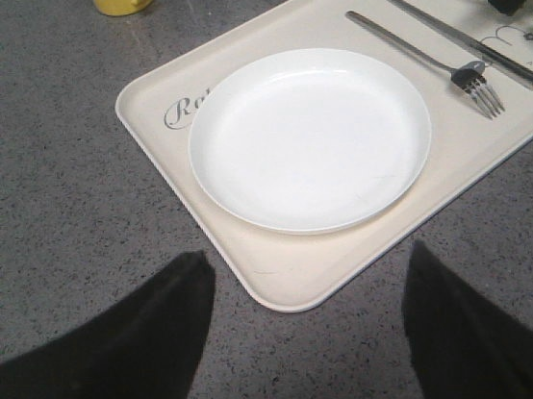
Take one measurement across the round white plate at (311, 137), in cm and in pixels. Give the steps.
True size ≈ 18.2 cm
Edges: (190, 141), (429, 141)
Size in pixels = 429 − 190 = 239 px
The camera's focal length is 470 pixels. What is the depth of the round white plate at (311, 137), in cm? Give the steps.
Distance = focal length × true size / size in pixels = 470 × 18.2 / 239 = 35.8 cm
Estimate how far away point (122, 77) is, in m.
0.45
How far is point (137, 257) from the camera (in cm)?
33.0
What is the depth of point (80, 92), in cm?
44.1
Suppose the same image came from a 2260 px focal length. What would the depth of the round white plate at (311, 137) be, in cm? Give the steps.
Distance = focal length × true size / size in pixels = 2260 × 18.2 / 239 = 172.1 cm
